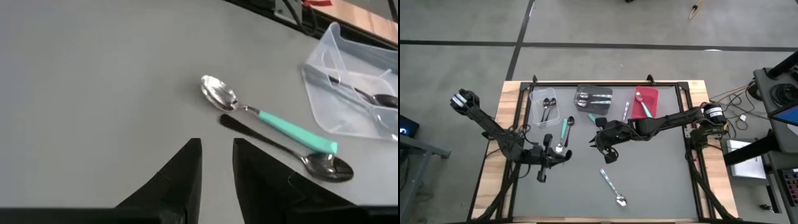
Only counting the approach direction, the teal-handled spoon at column 265, row 116 is forward of the fingertip plane by 0.220 m.
To center the black spoon at column 291, row 151 on the tool axis, the gripper moves 0.105 m right and 0.116 m down.
The gripper's remaining advance to be level with the black spoon at column 291, row 151 is 0.198 m.
